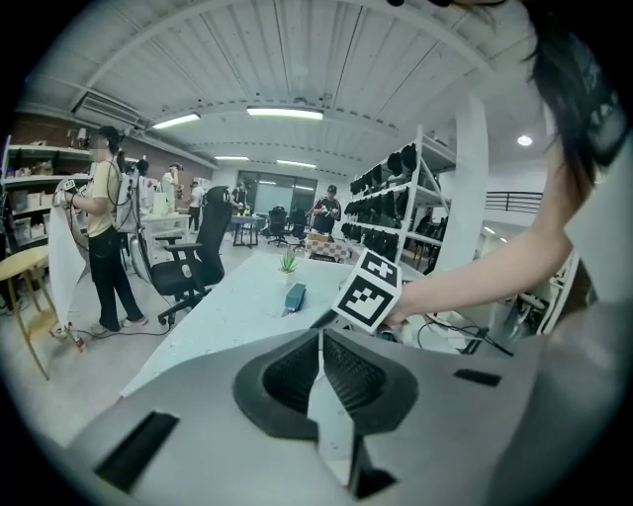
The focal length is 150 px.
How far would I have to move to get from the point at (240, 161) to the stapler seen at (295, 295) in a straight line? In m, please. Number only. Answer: 5.67
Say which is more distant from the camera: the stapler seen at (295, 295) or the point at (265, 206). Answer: point at (265, 206)
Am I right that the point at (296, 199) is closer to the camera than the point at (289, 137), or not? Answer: no
